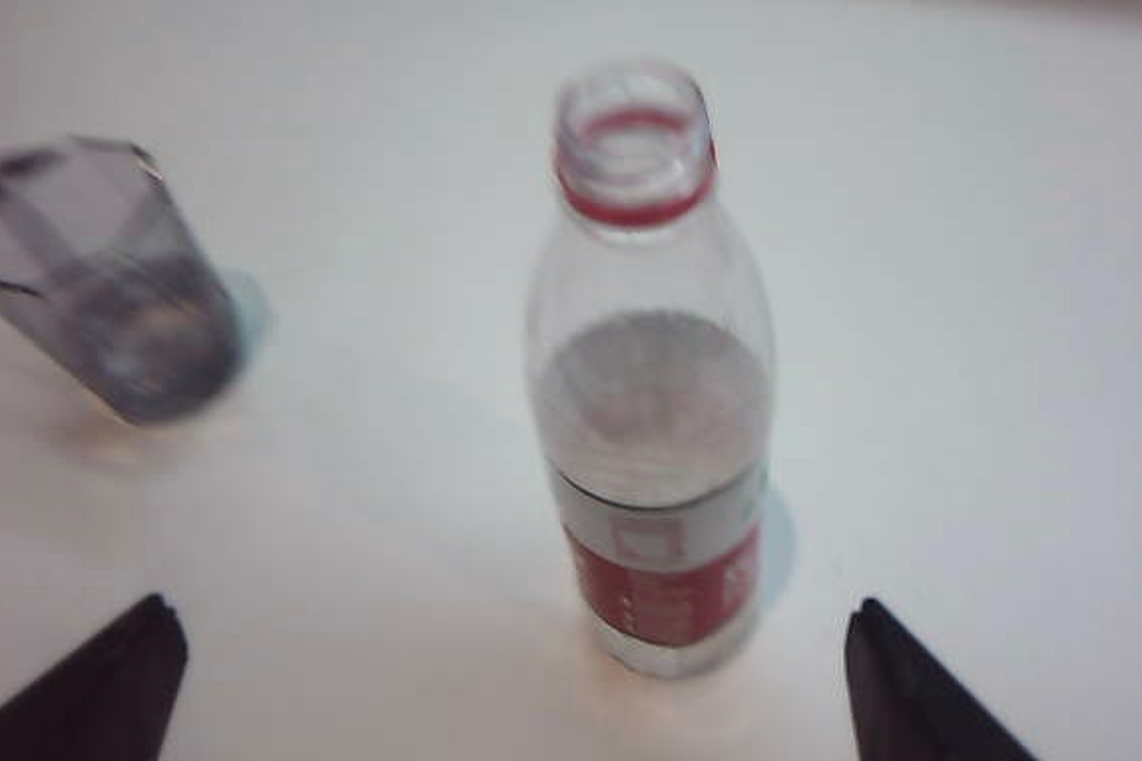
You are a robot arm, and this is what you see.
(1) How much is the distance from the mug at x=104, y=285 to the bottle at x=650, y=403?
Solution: The distance is about 10 inches.
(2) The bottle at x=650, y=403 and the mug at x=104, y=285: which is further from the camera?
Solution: The mug is the more distant one.
